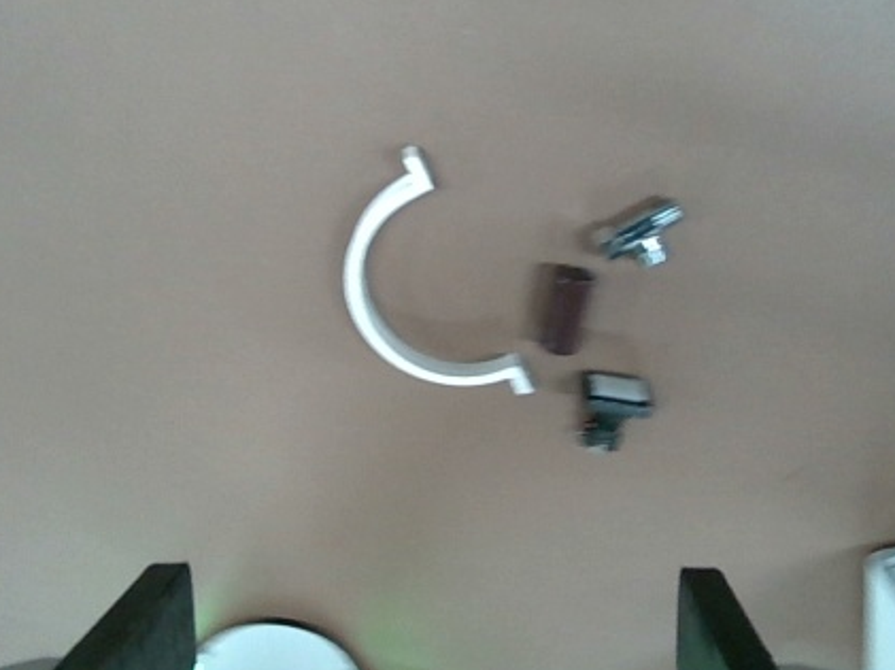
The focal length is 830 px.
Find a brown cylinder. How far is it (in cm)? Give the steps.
Pixel: (572, 283)
Edges: (559, 355), (573, 266)
Span in pixels = √((573 - 559)² + (355 - 266)²) = 90 px
Actual span ≈ 6.6 cm
Depth = focal length × actual span / span in pixels = 830 × 6.6 / 90 = 60.9 cm
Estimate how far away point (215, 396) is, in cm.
63.5
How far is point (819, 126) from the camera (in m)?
0.567
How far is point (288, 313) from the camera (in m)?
0.609
